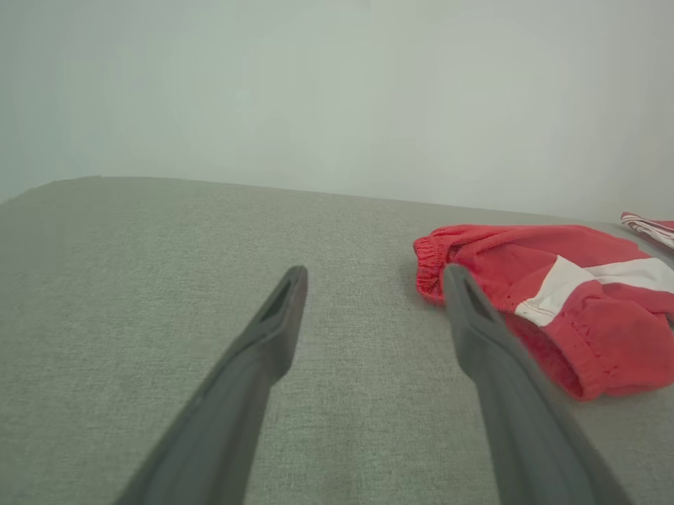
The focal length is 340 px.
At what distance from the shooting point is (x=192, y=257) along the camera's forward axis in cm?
30.9

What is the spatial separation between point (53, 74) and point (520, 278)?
0.707 m

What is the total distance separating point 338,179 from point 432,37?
0.278 meters

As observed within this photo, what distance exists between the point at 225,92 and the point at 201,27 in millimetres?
91

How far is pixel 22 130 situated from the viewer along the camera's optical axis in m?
0.579

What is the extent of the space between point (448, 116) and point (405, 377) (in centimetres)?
51.9

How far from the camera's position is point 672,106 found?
59.1 cm

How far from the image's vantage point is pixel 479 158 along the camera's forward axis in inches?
24.85

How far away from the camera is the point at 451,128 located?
604mm

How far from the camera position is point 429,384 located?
219mm

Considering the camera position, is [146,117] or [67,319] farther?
[146,117]

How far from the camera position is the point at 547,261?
25.1 centimetres

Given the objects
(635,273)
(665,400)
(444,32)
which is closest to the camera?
(665,400)

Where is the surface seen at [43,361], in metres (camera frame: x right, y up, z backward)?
(-0.181, -0.067, -0.216)

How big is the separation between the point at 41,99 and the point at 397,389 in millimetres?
690

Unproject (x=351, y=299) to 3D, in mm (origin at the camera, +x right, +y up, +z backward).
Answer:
(12, -39, -277)

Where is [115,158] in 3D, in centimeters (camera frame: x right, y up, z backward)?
(-37.2, 15.9, -60.6)

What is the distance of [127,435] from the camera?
0.604 feet

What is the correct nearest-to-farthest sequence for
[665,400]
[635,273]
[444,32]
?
1. [665,400]
2. [635,273]
3. [444,32]

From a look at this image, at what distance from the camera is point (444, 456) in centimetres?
18.4

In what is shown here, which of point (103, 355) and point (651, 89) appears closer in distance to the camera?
point (103, 355)

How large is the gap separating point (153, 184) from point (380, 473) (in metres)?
0.425

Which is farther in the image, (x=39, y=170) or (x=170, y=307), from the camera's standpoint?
(x=39, y=170)
